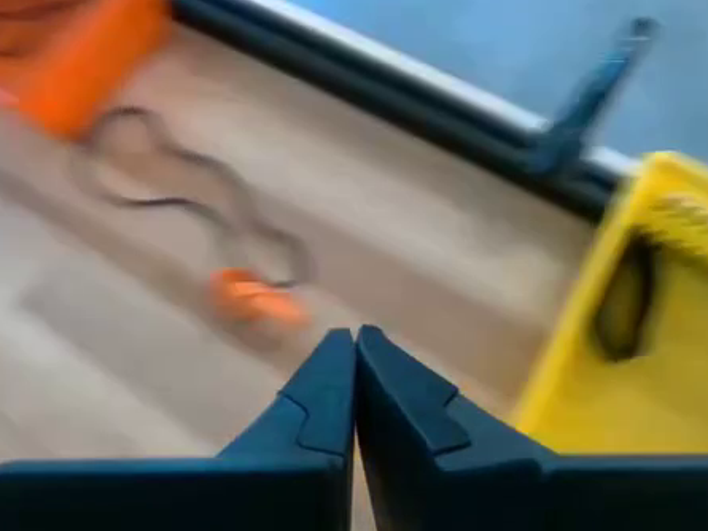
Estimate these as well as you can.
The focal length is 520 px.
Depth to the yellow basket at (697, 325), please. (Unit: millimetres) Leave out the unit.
246
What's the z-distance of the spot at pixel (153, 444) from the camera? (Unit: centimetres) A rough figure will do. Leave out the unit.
23
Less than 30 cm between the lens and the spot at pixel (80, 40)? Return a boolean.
true
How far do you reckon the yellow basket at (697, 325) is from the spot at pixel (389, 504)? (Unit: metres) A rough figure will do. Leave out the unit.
0.23
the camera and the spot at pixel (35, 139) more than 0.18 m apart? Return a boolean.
true
